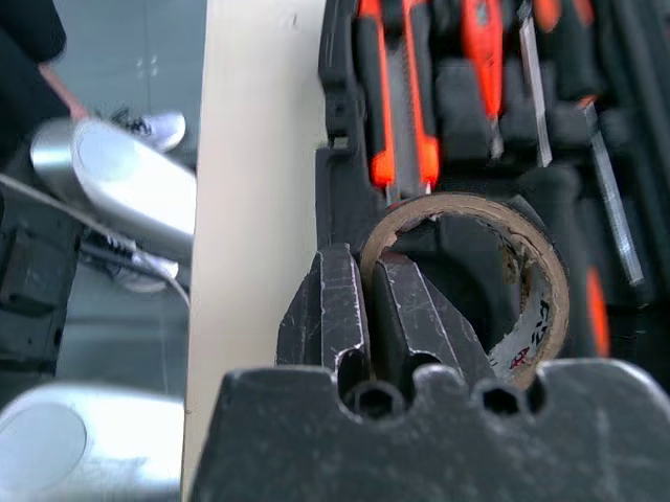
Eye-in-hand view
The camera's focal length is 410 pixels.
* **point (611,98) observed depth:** 18.5 cm
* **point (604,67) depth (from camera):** 19.0 cm
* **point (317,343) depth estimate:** 6.4 cm
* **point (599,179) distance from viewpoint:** 17.4 cm
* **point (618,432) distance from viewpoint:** 4.5 cm
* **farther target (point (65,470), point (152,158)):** point (152,158)
